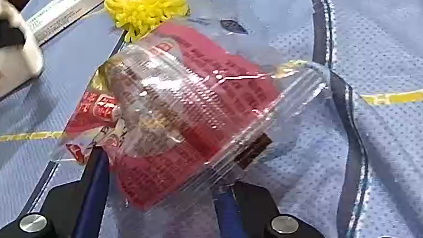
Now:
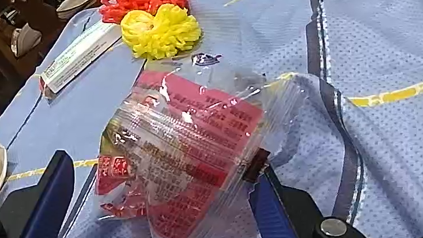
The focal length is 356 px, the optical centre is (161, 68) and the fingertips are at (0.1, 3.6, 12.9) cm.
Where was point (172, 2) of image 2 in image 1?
out of view
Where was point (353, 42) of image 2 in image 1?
[361, 38]
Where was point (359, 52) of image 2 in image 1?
[367, 49]
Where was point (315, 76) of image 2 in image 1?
[324, 67]
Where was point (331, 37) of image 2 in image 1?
[338, 30]
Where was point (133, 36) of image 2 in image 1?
[117, 4]
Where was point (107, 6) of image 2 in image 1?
out of view
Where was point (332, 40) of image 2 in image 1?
[340, 32]
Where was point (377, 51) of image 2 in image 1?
[385, 50]
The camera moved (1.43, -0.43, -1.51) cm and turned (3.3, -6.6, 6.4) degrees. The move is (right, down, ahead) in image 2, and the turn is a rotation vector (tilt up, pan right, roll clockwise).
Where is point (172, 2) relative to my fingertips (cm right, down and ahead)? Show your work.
Same point in image 1: out of view, so can't triangulate
Estimated depth ≈ 28.4 cm
Right of the camera = (x - centre x) · depth / focal length = (172 - 161) · 28.4 / 356 = 0.9 cm
Down from the camera = (y - centre y) · depth / focal length = (2 - 68) · 28.4 / 356 = -5.3 cm
Offset = (right, down, depth) - fingertips = (0.9, -5.3, 28.4) - (0.1, 3.6, 12.9) = (0.8, -8.9, 15.5) cm
Is that point where the fingertips would close? no
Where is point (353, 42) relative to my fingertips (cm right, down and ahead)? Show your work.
Same point in image 1: (361, 38)
Lens distortion: large, but it has little effect on this depth
Corrected for the turn = (361, 38) rotated by (-3.3, 6.6, -6.4) degrees = (414, 31)
Parallax in x = 414 - 353 = 61 px
Pixels from centre = 414 - 161 = 253 px
Depth = (focal length · move right - pixels from centre · move ahead) / parallax = (356 · 1.43 - 253 · (-1.51)) / 61 = (509.08 - (-382.03)) / 61 = 891.11 / 61 = 14.6 cm
Right of the camera ≈ 8.8 cm
Down from the camera ≈ -1.2 cm
Offset = (right, down, depth) - fingertips = (8.8, -1.2, 14.6) - (0.1, 3.6, 12.9) = (8.7, -4.8, 1.7) cm
Is that point where the fingertips would close? no
